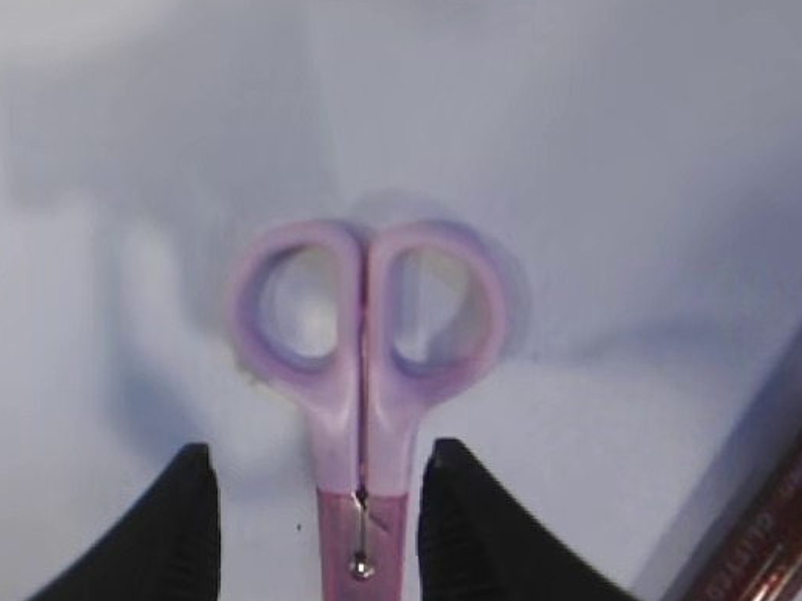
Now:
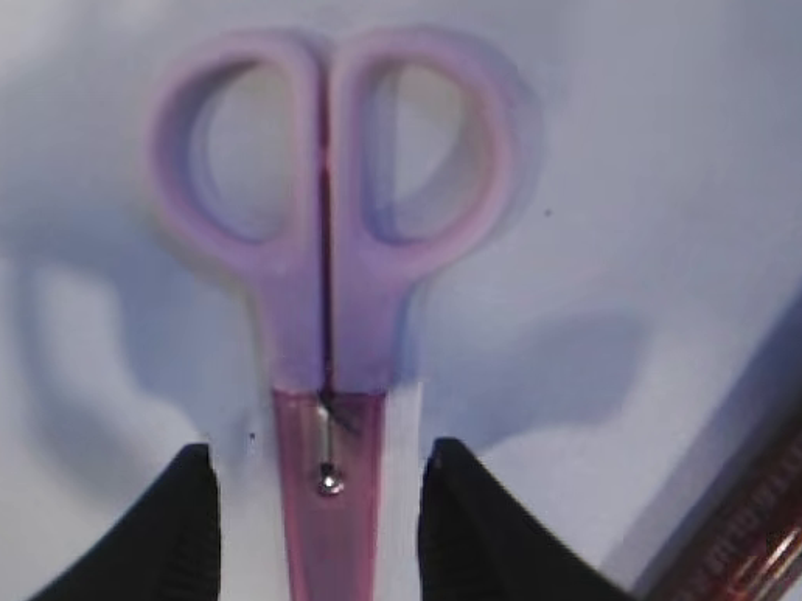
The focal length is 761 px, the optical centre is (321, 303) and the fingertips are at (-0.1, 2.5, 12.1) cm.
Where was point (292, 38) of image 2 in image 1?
[343, 228]
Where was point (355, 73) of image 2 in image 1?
[388, 257]
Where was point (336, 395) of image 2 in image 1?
[369, 495]
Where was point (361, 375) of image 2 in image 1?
[389, 481]
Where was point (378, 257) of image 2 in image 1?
[403, 387]
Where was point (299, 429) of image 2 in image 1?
[338, 523]
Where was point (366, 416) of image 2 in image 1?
[393, 517]
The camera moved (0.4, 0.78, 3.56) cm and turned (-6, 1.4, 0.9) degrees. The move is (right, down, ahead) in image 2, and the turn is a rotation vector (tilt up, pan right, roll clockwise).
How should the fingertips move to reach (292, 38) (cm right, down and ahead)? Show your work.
Match in image 1: (343, 228)
Lens distortion: small
Corrected for the turn = (343, 228) rotated by (6, -1.4, -0.9) degrees = (323, 146)
Parallax in y = 146 - 38 = 108 px
Pixels from centre = 146 - 303 = -157 px
Depth = (focal length × move down - pixels from centre × move ahead) / parallax = (761 × 0.78 - (-157) × 3.56) / 108 = (593.58 - (-558.92)) / 108 = 1152.5 / 108 = 10.7 cm
Right of the camera = (x - centre x) × depth / focal length = (292 - 321) × 10.7 / 761 = -0.4 cm
Down from the camera = (y - centre y) × depth / focal length = (38 - 303) × 10.7 / 761 = -3.7 cm
Offset = (right, down, depth) - fingertips = (-0.4, -3.7, 10.7) - (-0.1, 2.5, 12.1) = (-0.3, -6.2, -1.4) cm
If I closed now, would that point be between the fingertips? no
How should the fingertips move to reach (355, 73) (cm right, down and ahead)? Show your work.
Match in image 1: (388, 257)
Lens distortion: small
Corrected for the turn = (388, 257) rotated by (6, -1.4, -0.9) degrees = (369, 175)
Parallax in y = 175 - 73 = 102 px
Pixels from centre = 175 - 303 = -128 px
Depth = (focal length × move down - pixels from centre × move ahead) / parallax = (761 × 0.78 - (-128) × 3.56) / 102 = (593.58 - (-455.68)) / 102 = 1049.26 / 102 = 10.3 cm
Right of the camera = (x - centre x) × depth / focal length = (355 - 321) × 10.3 / 761 = 0.5 cm
Down from the camera = (y - centre y) × depth / focal length = (73 - 303) × 10.3 / 761 = -3.1 cm
Offset = (right, down, depth) - fingertips = (0.5, -3.1, 10.3) - (-0.1, 2.5, 12.1) = (0.6, -5.6, -1.8) cm
If I closed now, would that point be between the fingertips? no
